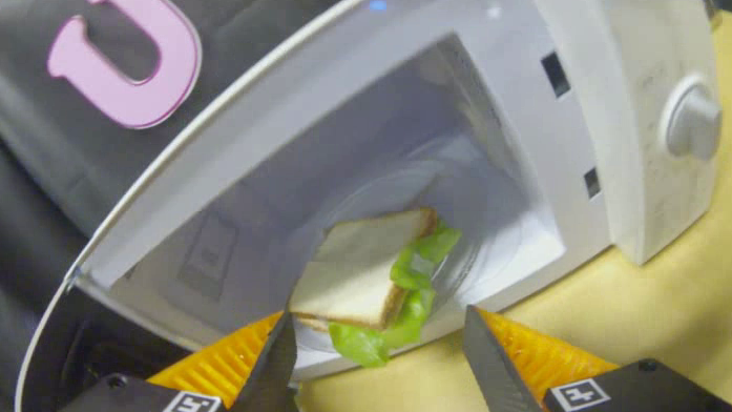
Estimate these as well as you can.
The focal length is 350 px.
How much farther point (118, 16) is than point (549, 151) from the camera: 19.5 centimetres.
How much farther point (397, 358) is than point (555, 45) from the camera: 17.1 centimetres.
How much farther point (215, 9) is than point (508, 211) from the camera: 10.8 centimetres.
